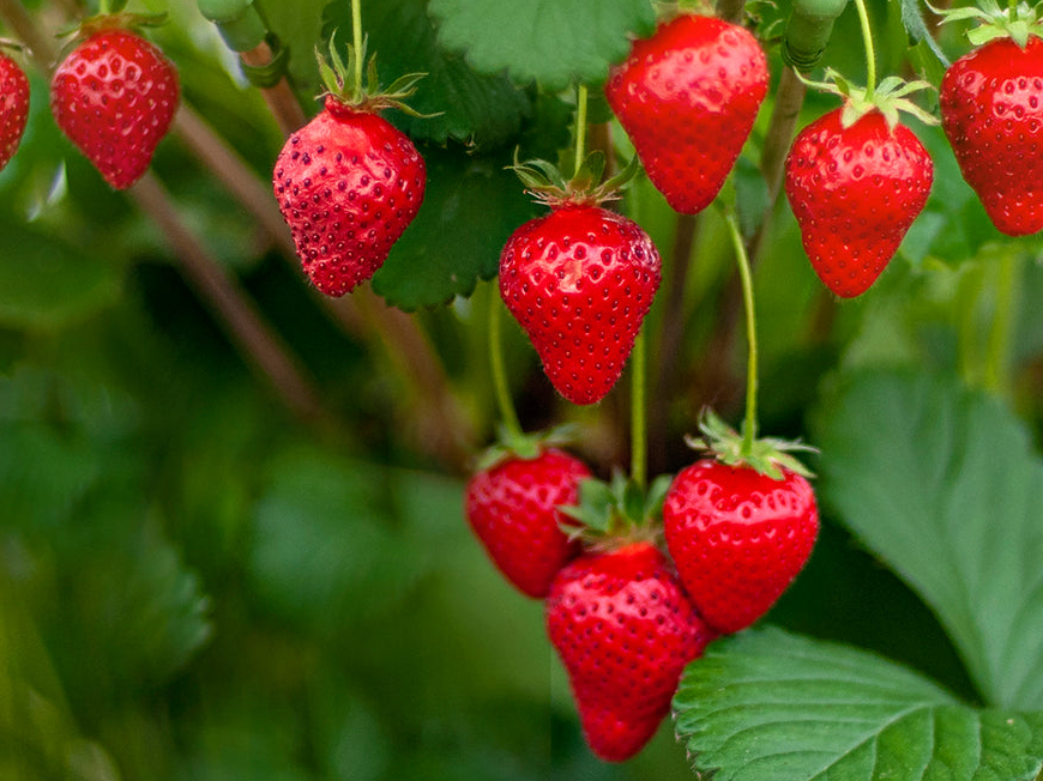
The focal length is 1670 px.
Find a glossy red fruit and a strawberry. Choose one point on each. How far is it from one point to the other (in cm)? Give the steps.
Glossy red fruit: pixel (622, 643), depth ≈ 28.7 cm
Strawberry: pixel (740, 525), depth ≈ 27.6 cm
Gap in the image plane ≈ 2.8 cm
Depth gap = 28.7 − 27.6 = 1.1 cm
Straight-line distance = √(gap in the image plane² + depth gap²) = √(2.8² + 1.1²) = 3.0 cm
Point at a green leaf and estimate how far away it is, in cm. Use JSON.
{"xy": [978, 532], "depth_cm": 35.0}
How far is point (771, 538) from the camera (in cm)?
27.7
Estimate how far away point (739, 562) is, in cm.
27.8
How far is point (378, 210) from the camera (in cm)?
25.9
